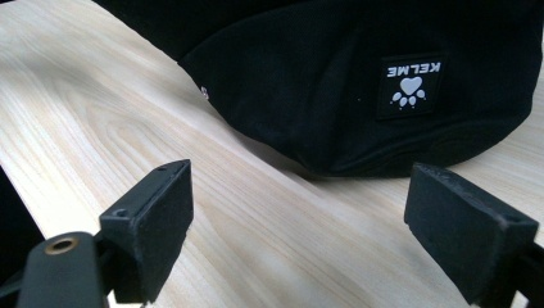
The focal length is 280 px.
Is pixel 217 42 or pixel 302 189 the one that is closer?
pixel 217 42

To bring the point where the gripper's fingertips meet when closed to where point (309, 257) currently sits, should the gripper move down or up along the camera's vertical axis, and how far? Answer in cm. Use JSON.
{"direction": "down", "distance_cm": 4.2}

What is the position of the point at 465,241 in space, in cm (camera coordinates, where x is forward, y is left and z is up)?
(7.3, -5.1, -2.3)

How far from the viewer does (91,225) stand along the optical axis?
15.0 cm

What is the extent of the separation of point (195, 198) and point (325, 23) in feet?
0.366

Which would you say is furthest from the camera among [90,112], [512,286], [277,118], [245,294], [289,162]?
[90,112]

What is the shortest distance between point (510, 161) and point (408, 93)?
0.088 metres

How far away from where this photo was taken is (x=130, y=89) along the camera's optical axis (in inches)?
9.77

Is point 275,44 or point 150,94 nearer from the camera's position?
point 275,44

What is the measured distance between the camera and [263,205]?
0.498ft

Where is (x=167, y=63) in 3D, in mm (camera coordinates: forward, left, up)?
(277, 104, 90)

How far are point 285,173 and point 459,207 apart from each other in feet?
0.333

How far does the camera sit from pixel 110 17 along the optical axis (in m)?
0.389

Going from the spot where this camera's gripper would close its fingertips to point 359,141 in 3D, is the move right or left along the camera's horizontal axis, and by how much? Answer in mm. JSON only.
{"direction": "right", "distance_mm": 35}

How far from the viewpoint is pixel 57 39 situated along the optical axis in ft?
1.139

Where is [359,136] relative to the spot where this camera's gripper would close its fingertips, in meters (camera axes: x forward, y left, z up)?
(0.026, -0.035, 0.015)

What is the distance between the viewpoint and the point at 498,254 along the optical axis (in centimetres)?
6.4

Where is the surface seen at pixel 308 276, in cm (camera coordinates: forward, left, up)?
(12.4, -1.6, -5.5)

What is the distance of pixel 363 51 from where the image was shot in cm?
12.0

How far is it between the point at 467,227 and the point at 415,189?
0.94 inches

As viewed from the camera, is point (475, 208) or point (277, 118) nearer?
point (475, 208)

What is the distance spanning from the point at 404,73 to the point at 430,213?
0.069 m

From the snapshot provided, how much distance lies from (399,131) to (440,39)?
4.5cm

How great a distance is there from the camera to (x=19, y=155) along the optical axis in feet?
0.640

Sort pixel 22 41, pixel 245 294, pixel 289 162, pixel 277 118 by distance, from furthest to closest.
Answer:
1. pixel 22 41
2. pixel 289 162
3. pixel 277 118
4. pixel 245 294

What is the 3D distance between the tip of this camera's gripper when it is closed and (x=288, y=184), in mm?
50

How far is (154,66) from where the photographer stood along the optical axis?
27.6cm
